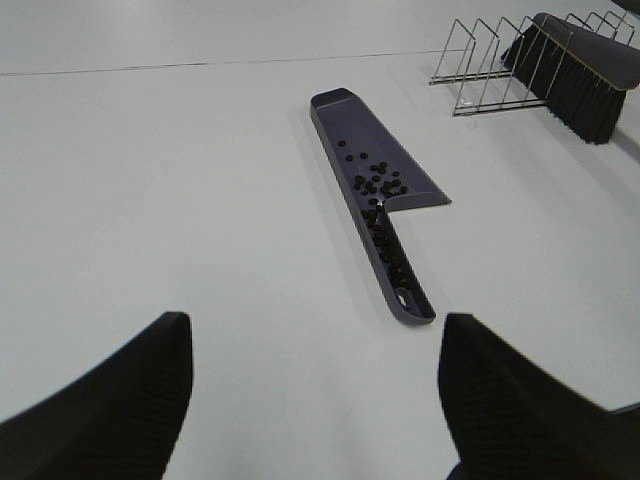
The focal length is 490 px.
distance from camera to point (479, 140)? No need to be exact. ~23 inches
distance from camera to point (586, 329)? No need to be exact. ~17 inches
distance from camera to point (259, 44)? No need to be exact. ~27 inches
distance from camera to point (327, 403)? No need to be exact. ~15 inches
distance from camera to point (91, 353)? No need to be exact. ~15 inches
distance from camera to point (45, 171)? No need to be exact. ~20 inches
